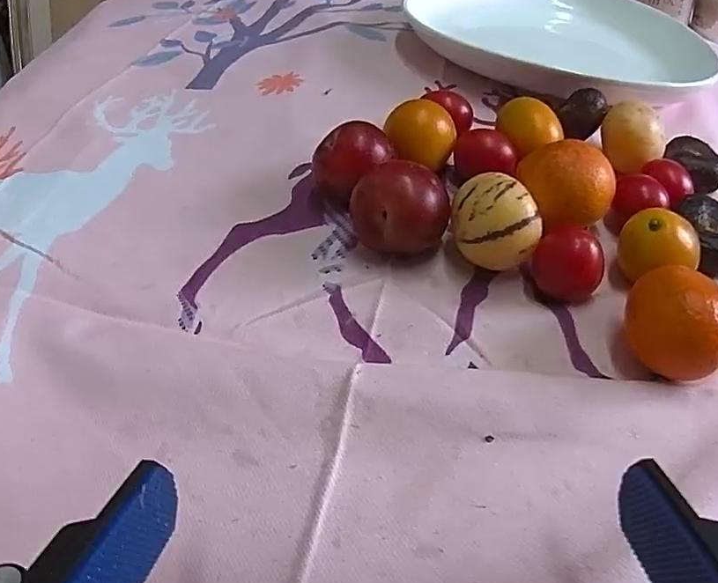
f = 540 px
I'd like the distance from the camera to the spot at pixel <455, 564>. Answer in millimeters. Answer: 141 millimeters
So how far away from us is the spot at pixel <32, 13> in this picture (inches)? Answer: 43.6 inches
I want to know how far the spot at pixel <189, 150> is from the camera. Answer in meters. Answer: 0.300 meters
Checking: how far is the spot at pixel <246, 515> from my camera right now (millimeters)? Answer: 155 millimeters
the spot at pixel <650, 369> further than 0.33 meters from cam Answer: no
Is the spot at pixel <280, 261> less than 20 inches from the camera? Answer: yes
